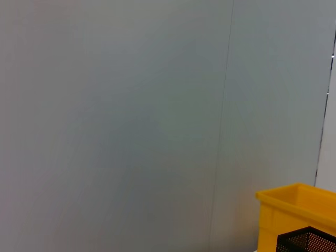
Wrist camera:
1. What's the distance from my viewpoint to the trash can at (294, 210)?
19.6 in
2. Please report the distance between the lens and the surface at (330, 201).
22.9 in
3. Kindly provide the distance between the surface at (133, 36) and the surface at (330, 201).
17.9 in
4. What is the distance between the camera and the surface at (219, 107)?
20.8 in
5. Can you tell how far the surface at (159, 63) is from the camera?
17.3 in
